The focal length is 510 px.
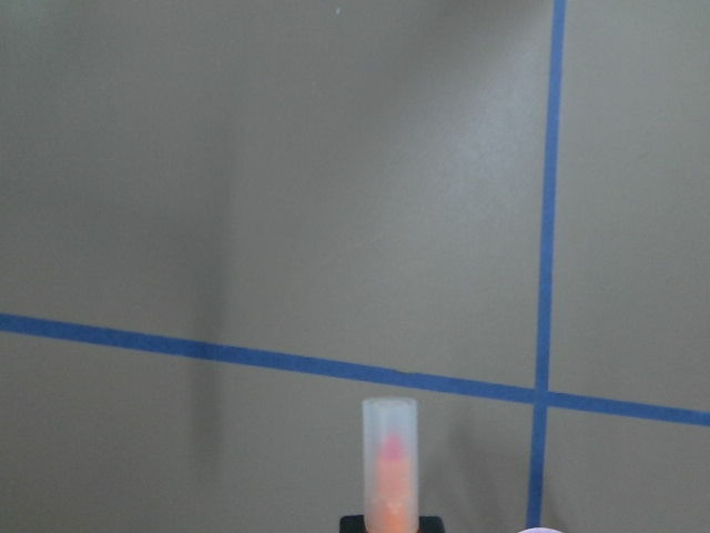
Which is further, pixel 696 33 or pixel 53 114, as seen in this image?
pixel 696 33

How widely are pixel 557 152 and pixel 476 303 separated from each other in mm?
132

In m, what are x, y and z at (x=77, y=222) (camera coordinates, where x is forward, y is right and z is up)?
(0.311, -0.168, 0.028)

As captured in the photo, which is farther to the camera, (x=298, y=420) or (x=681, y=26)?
(x=681, y=26)

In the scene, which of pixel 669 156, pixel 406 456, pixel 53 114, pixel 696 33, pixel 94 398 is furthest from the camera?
pixel 696 33

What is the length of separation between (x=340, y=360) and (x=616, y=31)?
1.112 feet

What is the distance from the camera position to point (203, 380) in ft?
1.01

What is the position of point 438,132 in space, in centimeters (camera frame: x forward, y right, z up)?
(36.5, 5.9, 9.6)

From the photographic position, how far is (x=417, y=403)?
32.6 cm

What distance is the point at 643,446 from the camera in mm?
351

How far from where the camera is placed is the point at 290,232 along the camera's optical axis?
33.4cm

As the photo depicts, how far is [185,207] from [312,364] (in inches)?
5.00

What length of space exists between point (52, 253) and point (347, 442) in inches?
8.27

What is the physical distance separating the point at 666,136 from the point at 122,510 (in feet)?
1.50

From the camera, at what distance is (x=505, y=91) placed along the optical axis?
14.99 inches

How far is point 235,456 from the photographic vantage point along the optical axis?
0.997 feet

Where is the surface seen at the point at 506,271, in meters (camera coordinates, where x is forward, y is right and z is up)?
(0.356, 0.105, -0.002)

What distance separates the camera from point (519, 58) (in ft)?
1.27

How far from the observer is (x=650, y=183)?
1.278ft

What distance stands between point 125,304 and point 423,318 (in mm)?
185

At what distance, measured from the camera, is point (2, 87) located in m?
0.32

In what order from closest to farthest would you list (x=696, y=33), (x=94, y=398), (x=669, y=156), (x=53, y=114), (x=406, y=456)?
(x=406, y=456) < (x=94, y=398) < (x=53, y=114) < (x=669, y=156) < (x=696, y=33)

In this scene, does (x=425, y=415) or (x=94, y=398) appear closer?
(x=94, y=398)
